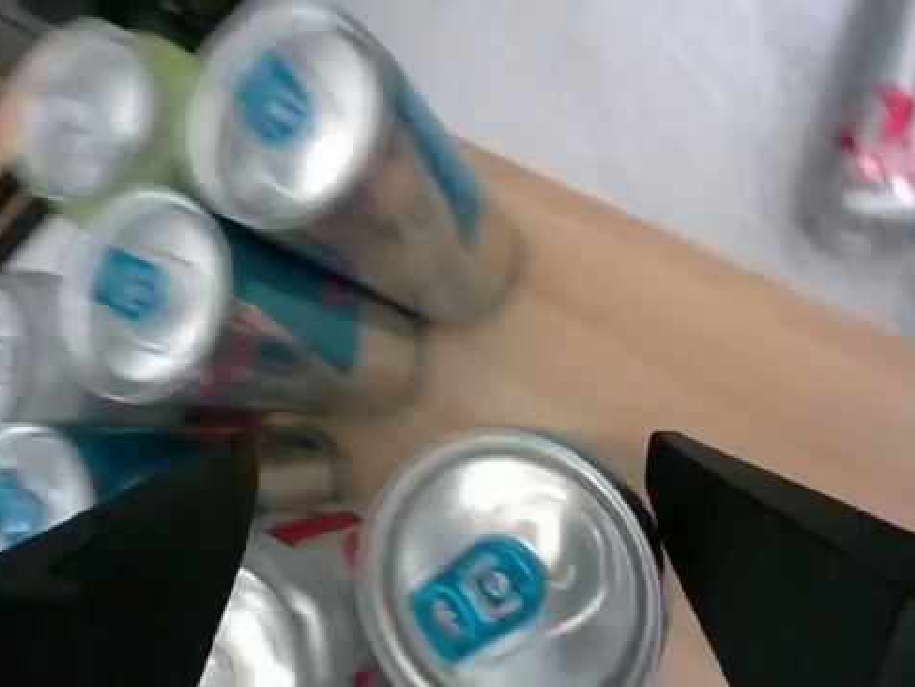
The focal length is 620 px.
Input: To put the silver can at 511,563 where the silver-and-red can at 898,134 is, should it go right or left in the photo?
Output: Right
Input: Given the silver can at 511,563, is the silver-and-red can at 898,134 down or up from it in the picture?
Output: Up
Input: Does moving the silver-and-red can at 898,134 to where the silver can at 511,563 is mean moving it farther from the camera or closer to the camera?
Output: Closer
